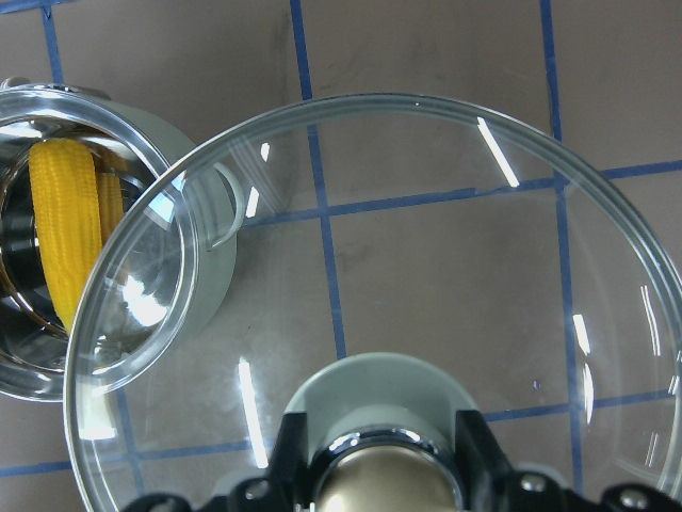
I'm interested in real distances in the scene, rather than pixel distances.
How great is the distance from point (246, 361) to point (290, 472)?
0.372m

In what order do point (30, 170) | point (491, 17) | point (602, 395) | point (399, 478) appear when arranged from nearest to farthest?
point (399, 478) → point (30, 170) → point (491, 17) → point (602, 395)

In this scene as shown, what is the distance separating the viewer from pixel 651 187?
486mm

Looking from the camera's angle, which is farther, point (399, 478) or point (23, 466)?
point (23, 466)

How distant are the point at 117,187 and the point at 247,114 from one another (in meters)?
0.139

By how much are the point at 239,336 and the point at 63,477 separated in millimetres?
264

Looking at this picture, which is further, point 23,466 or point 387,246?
point 23,466

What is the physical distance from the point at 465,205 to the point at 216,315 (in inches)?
10.76

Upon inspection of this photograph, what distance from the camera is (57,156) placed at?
1.308ft

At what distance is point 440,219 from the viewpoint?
0.494 metres

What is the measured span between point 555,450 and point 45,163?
22.10 inches

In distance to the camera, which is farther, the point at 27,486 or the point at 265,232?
the point at 27,486

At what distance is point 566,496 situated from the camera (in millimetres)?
106

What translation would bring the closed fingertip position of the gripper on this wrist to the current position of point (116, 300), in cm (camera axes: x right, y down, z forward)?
(-10.5, -4.1, 4.0)

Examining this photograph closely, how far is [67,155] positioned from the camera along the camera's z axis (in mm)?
403

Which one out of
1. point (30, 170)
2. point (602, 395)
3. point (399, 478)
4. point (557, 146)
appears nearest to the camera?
point (399, 478)

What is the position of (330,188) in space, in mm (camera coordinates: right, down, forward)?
(-17, -64, 491)

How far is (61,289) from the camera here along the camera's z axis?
41.0 centimetres

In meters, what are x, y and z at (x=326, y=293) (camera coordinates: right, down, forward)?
(-0.022, 0.042, 0.506)

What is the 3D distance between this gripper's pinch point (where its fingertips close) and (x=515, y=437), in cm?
42.3

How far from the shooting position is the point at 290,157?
48.4 cm

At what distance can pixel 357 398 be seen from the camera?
0.147m

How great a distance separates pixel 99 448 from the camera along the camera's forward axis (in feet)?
0.665

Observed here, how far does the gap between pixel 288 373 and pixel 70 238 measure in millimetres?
233

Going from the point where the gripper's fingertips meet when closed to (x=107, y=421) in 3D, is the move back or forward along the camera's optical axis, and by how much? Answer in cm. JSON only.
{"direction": "forward", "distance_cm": 4.9}

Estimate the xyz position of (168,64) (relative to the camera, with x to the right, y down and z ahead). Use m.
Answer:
(-0.174, -0.183, 0.478)

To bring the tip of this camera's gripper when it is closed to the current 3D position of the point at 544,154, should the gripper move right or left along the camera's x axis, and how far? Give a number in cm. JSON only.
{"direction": "right", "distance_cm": 5.8}
